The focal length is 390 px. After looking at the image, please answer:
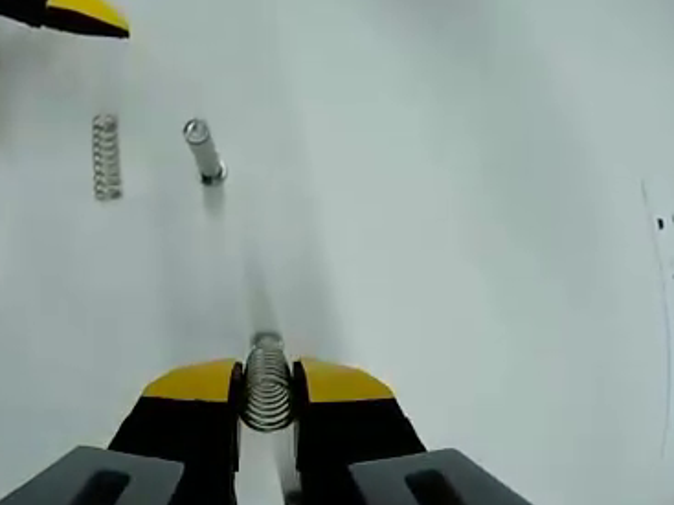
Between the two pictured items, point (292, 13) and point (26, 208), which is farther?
point (292, 13)

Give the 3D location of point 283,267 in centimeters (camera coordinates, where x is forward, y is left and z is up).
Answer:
(21.1, 2.9, -0.8)

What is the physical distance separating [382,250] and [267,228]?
67 millimetres

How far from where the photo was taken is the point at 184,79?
0.706ft

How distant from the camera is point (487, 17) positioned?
0.273m

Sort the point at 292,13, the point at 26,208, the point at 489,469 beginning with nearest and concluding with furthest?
1. the point at 26,208
2. the point at 489,469
3. the point at 292,13

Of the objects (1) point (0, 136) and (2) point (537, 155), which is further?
(2) point (537, 155)

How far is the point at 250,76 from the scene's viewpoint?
224 mm

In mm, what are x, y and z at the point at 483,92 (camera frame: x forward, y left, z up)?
(256, -113, 111)

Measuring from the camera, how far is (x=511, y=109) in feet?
0.847

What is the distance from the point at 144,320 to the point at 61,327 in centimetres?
5.3

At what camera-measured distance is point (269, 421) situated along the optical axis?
0.105 m

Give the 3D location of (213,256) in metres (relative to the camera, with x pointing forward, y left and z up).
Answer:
(0.204, 0.066, -0.003)

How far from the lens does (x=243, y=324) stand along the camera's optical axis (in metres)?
0.202

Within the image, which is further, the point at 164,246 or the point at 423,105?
the point at 423,105

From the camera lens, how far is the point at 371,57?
242 millimetres

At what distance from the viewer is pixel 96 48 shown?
0.679 feet

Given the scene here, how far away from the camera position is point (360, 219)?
22.3cm

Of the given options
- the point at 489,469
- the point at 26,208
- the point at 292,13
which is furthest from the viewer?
the point at 292,13

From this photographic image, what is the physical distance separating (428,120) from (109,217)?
0.209 meters

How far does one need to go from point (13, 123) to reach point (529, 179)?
14.44 inches

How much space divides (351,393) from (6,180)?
24.7 centimetres

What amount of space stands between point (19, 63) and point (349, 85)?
252mm
